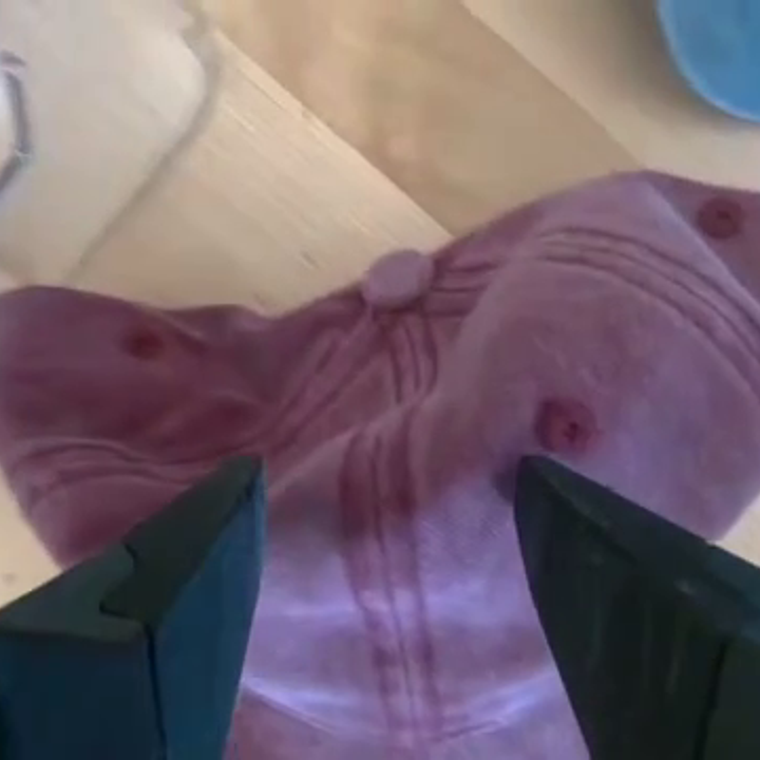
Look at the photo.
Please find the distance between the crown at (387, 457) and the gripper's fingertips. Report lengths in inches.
Looks like 0.6 in.

